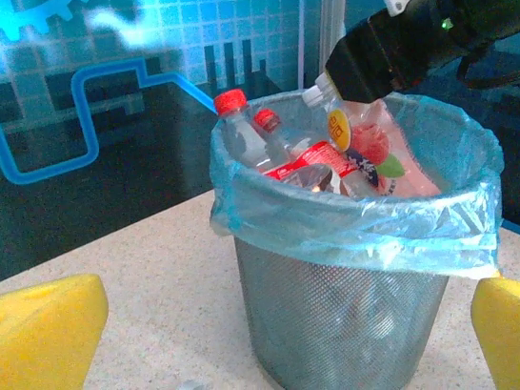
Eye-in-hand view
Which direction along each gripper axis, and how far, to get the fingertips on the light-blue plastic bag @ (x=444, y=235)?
right 10.7 cm, then down 8.7 cm, then forward 13.6 cm

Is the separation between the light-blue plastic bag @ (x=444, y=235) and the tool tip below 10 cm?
nope

